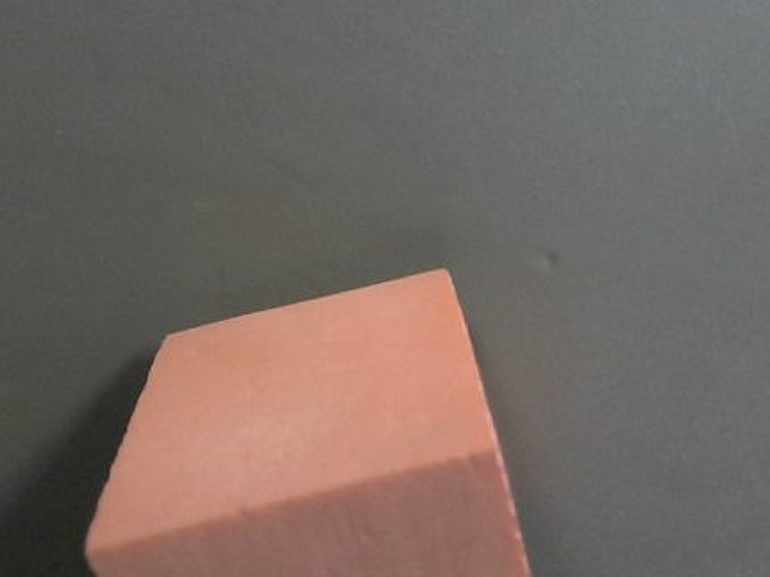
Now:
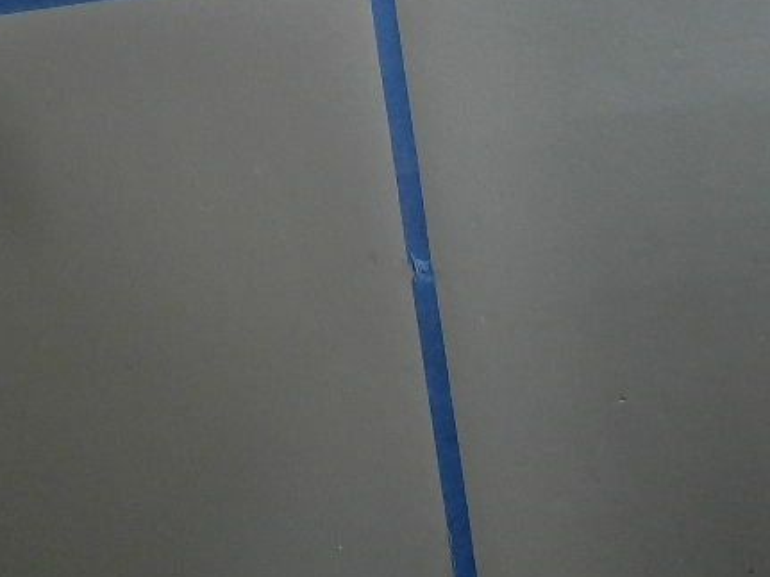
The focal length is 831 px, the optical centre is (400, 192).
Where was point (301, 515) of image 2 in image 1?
out of view
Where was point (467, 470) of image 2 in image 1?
out of view
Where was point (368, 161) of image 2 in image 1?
out of view
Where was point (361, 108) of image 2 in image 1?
out of view
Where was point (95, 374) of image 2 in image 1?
out of view
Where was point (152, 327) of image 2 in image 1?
out of view
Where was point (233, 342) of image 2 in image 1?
out of view
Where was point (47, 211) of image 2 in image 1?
out of view
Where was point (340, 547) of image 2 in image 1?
out of view
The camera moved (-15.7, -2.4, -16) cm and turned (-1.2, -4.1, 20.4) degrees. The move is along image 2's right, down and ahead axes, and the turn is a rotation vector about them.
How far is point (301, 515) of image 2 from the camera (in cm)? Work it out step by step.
In image 1: out of view, so can't triangulate
Depth ≈ 35.5 cm
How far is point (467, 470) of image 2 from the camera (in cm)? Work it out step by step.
In image 1: out of view, so can't triangulate
Depth ≈ 35.6 cm
